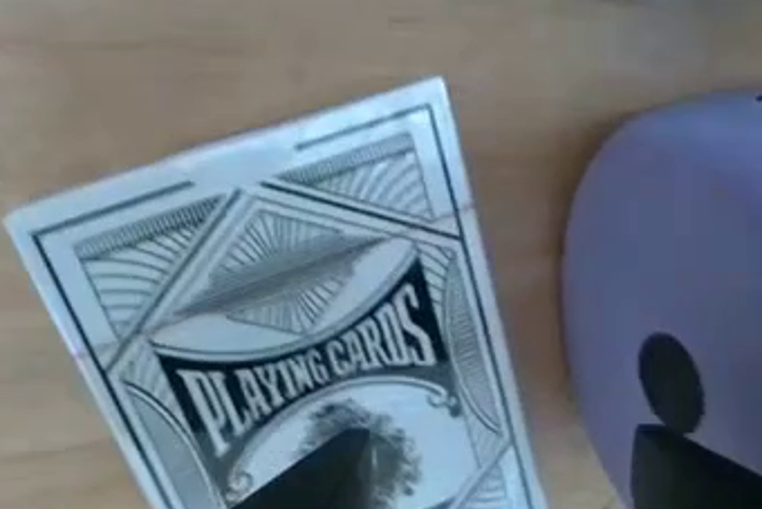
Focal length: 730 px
finger alignment to the card @ [261, 272]: 36 mm left and 24 mm up
the card @ [261, 272] along-axis distance ahead of gripper: 12 mm
